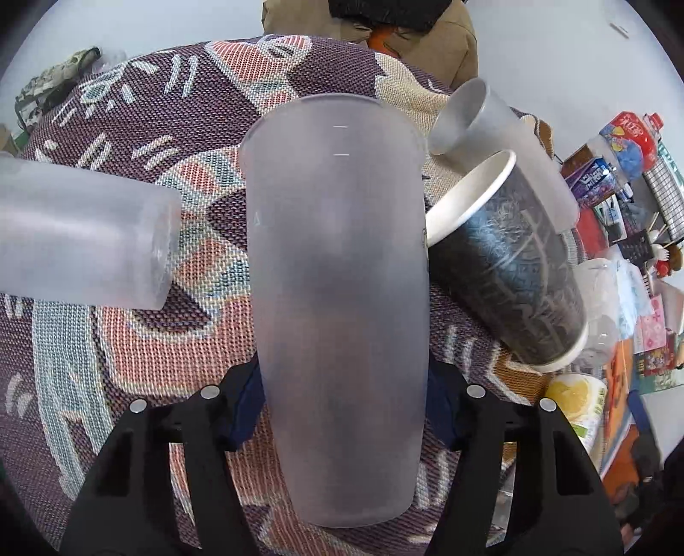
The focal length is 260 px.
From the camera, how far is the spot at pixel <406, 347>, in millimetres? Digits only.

83

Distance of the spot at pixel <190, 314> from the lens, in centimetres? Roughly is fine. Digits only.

12

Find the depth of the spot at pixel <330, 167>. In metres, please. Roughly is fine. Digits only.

0.08

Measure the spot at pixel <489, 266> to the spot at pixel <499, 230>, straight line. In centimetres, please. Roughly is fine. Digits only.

2

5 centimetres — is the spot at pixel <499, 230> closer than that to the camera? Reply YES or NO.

NO

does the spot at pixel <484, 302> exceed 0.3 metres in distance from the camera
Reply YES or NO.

NO

